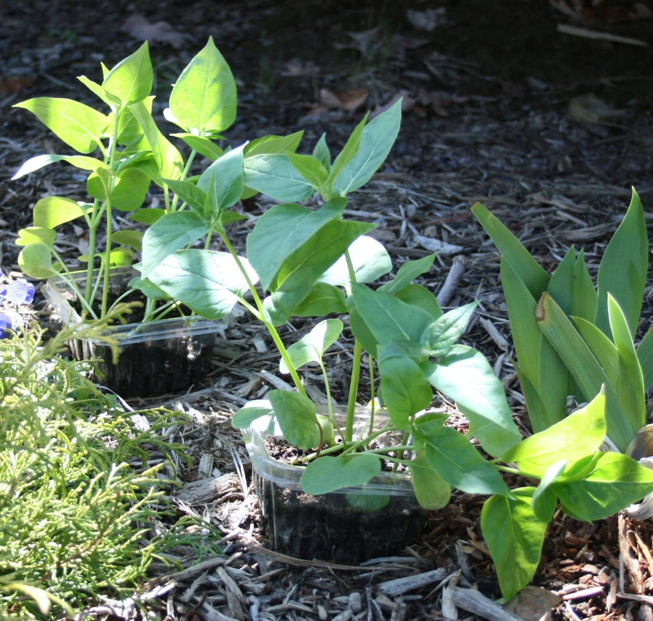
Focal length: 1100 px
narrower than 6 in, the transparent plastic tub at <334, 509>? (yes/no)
Yes.
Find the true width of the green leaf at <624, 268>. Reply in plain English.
I'd say 1.3 in.
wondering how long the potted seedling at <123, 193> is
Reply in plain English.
I'd say 10.9 in.
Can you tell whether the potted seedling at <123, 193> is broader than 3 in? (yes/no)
Yes.
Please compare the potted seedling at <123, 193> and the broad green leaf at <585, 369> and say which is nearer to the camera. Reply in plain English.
Looks like the broad green leaf.
